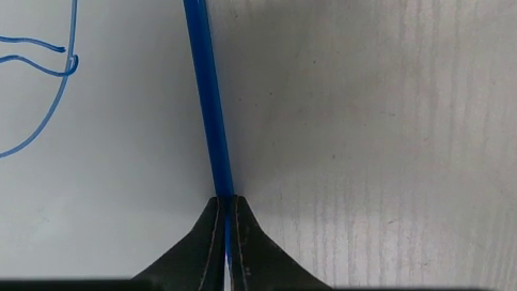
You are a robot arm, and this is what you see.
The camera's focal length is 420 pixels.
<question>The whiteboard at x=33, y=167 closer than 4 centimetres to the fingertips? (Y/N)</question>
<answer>N</answer>
